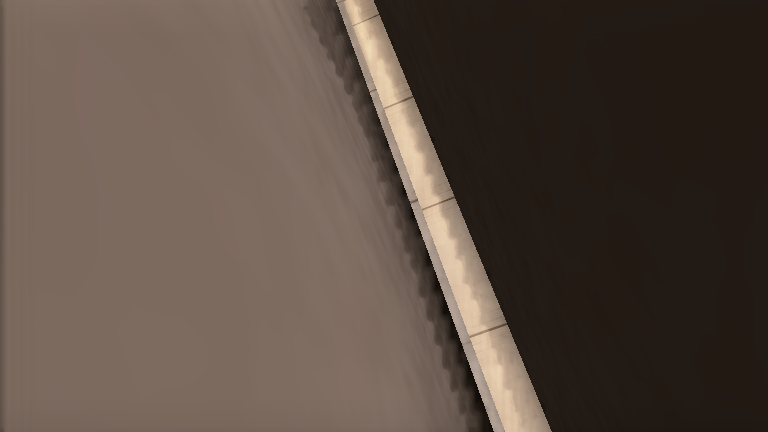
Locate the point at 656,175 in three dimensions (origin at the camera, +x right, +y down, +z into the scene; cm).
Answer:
(6.7, -1.0, 12.0)

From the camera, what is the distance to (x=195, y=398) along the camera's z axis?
7.7 cm

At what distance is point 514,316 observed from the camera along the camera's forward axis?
724 millimetres

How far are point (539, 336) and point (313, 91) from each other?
0.344 meters

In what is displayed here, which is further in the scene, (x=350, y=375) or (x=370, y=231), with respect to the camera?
(x=370, y=231)

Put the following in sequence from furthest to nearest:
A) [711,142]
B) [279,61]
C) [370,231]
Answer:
[370,231] > [279,61] > [711,142]

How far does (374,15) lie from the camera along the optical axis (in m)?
1.354

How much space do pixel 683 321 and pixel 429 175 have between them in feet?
3.305

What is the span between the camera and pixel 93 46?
0.087 metres

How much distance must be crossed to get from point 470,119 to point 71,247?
361 millimetres

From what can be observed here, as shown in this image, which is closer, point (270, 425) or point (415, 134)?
point (270, 425)

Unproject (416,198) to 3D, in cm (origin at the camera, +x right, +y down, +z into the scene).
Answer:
(7.6, -4.1, 112.9)

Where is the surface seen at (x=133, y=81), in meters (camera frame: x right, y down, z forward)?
(-0.049, -0.027, 0.096)

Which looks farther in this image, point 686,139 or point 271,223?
point 271,223

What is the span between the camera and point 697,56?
8.8 cm

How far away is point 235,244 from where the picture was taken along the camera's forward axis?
11.3cm

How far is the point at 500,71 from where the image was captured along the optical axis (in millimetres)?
236

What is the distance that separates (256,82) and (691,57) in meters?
0.146

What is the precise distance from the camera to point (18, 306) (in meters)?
0.053

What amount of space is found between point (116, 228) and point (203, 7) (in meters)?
0.111

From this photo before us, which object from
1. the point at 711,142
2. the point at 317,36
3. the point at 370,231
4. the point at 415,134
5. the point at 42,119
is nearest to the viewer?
the point at 42,119

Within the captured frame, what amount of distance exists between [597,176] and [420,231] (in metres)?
0.935

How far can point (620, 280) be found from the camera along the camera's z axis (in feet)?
0.584
